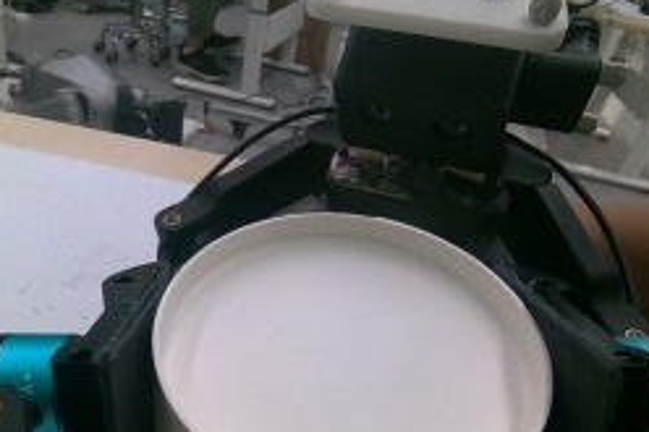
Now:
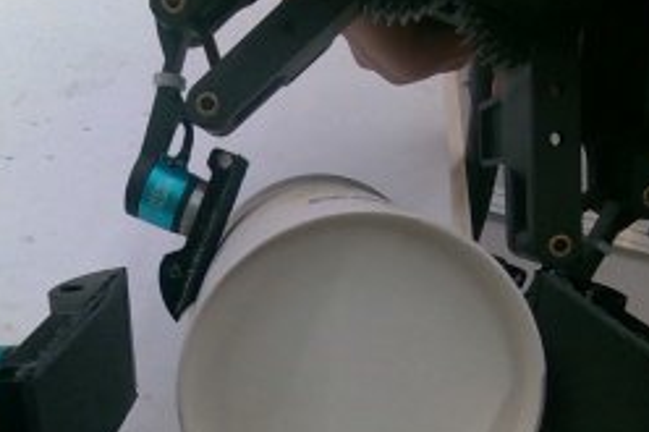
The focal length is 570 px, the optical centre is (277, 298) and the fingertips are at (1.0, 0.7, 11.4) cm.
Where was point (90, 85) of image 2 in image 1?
[92, 277]
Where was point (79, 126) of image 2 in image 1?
[78, 315]
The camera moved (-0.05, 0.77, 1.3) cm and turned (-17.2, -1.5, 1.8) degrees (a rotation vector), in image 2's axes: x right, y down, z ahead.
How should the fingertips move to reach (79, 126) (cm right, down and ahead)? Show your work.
Match in image 1: (78, 315)
Lens distortion: small
With the camera's turn undone = (78, 315) rotated by (17.2, 1.5, -1.8) degrees = (86, 147)
Shift in y = 147 - 126 = 21 px
Pixels from centre = 147 - 298 = -151 px
Depth = (focal length · move down - pixels from centre · move ahead) / shift = (570 · 0.77 - (-151) · 1.3) / 21 = (438.9 - (-196.3)) / 21 = 635.2 / 21 = 30.2 cm
Right of the camera = (x - centre x) · depth / focal length = (79 - 277) · 30.2 / 570 = -10.5 cm
Down from the camera = (y - centre y) · depth / focal length = (126 - 298) · 30.2 / 570 = -9.1 cm
Offset = (right, down, depth) - fingertips = (-10.5, -9.1, 30.2) - (1.0, 0.7, 11.4) = (-11.5, -9.8, 18.8) cm
Is that point where the fingertips would close? no
